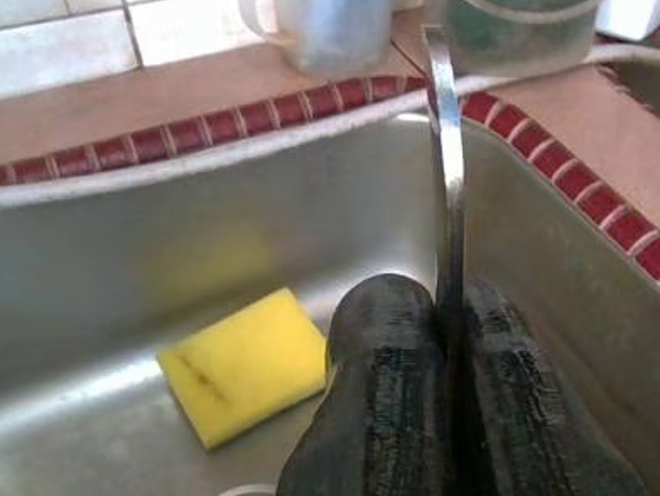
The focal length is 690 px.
(1) How much distance separates the camera from pixel <389, 312>? Answer in m.
Solution: 0.087 m from the camera.
(2) What is the depth value of pixel <650, 230>? Answer in m.
Solution: Maybe 0.304 m.
(3) Is it more than 0.91 m from the camera to pixel <546, 302>?
Solution: Nope
(4) Give the 3D distance separating pixel <596, 181> and pixel <650, 230>. Answer in m.
Solution: It's about 0.039 m.
